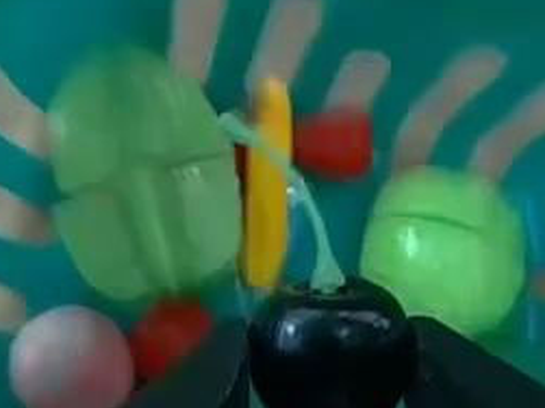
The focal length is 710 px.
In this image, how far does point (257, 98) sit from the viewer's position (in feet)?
0.745

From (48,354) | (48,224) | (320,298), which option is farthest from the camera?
(48,224)

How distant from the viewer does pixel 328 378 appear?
0.320ft

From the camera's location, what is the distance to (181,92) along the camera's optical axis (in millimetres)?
202

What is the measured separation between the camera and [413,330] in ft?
0.331

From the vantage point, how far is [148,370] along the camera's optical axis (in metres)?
0.198

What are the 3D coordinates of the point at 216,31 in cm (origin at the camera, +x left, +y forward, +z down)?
(1.6, 20.4, -4.9)

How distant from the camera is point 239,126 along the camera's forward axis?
0.216 m

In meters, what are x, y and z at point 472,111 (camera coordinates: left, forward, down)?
(-0.061, 0.217, -0.028)

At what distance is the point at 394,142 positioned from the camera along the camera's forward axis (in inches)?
9.18

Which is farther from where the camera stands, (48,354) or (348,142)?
(348,142)

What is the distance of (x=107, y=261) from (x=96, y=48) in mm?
60

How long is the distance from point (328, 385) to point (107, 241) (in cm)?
10.3

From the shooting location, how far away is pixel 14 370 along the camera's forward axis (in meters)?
0.193

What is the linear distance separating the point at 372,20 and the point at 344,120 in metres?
0.041

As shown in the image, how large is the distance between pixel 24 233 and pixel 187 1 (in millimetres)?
85

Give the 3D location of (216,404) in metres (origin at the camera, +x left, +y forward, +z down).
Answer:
(0.006, 0.074, 0.021)

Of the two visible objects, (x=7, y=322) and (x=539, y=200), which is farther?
(x=539, y=200)

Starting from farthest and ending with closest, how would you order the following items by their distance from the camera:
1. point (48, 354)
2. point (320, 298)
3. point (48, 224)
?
point (48, 224), point (48, 354), point (320, 298)

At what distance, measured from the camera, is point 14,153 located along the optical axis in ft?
0.667

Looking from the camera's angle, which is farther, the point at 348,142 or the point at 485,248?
the point at 348,142

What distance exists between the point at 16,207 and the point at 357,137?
0.106m
